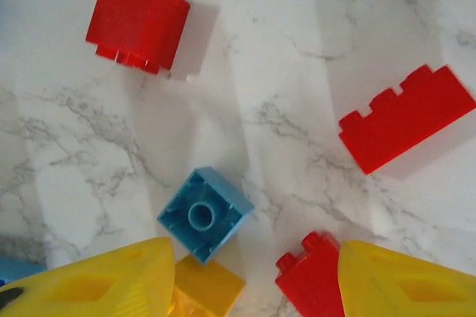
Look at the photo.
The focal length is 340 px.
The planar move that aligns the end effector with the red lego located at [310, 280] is 2 cm right and 5 cm down.
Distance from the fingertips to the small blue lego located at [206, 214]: 7 cm.
